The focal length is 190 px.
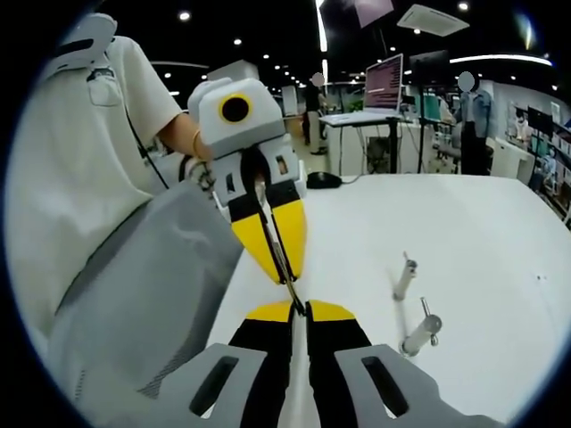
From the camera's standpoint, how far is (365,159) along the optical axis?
1868 millimetres

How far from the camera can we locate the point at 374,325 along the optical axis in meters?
0.18

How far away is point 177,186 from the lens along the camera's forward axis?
10.27 inches

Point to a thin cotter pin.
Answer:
(290,290)

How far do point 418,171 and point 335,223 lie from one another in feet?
6.14

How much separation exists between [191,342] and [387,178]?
60.0cm

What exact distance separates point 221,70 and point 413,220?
191.72 inches

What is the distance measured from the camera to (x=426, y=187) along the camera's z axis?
43.1cm

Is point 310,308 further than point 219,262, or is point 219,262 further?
point 219,262

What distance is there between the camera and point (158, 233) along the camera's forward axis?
0.719ft

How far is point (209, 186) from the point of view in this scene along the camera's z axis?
2.164 ft

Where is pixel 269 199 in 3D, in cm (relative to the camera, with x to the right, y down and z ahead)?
(-1.7, -1.3, 12.9)

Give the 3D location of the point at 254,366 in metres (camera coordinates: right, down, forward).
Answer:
(-0.013, 0.048, 0.046)

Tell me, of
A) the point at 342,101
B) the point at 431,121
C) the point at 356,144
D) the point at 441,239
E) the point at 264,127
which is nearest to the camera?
the point at 264,127

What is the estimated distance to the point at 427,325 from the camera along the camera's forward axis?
109mm

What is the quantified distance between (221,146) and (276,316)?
14.5 cm

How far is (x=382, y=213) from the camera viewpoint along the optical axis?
0.36m

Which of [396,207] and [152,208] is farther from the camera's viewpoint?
[396,207]
